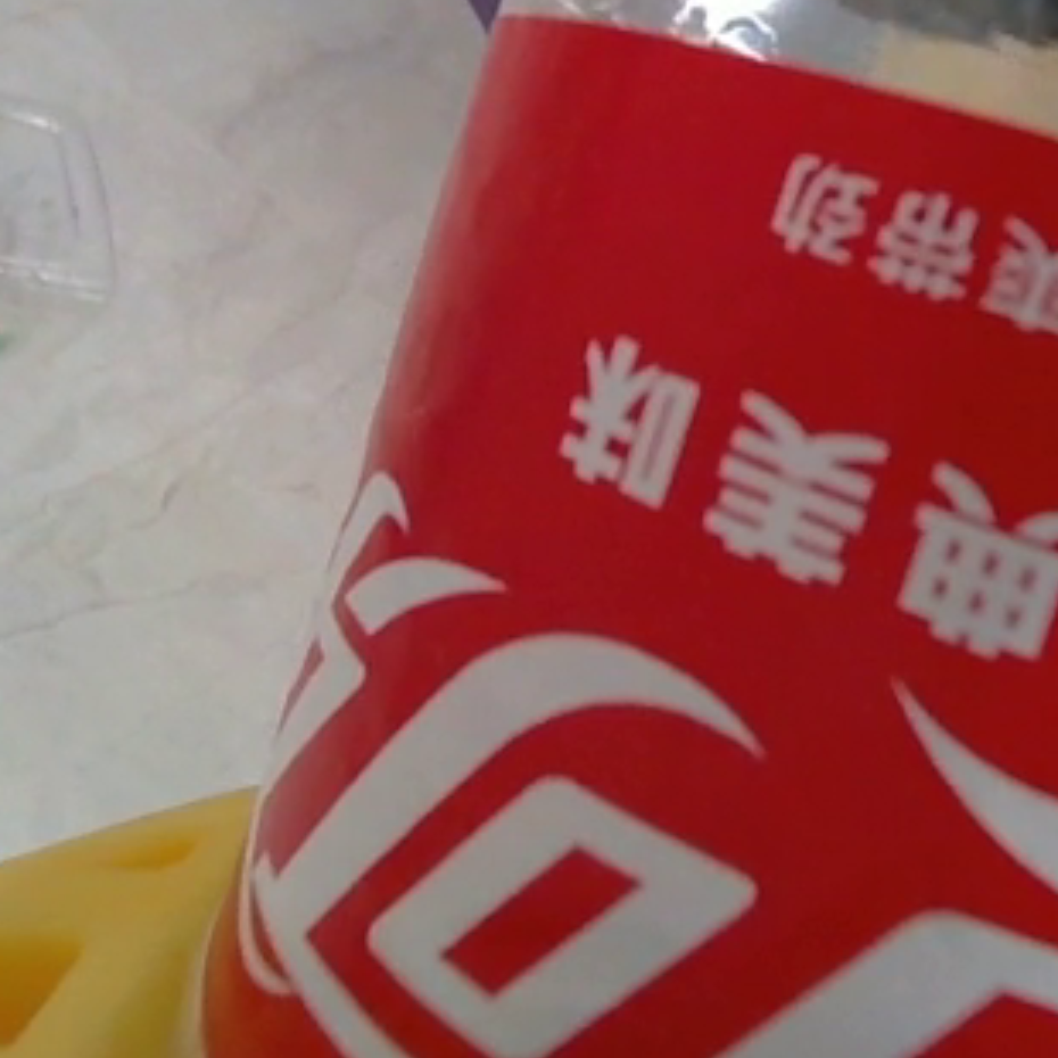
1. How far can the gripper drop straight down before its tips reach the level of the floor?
The tips are 0.24 meters up.
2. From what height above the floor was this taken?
It's 0.29 meters up.
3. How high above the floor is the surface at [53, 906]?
It's 0.22 meters up.
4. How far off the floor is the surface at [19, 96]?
It's 0.00 meters up.
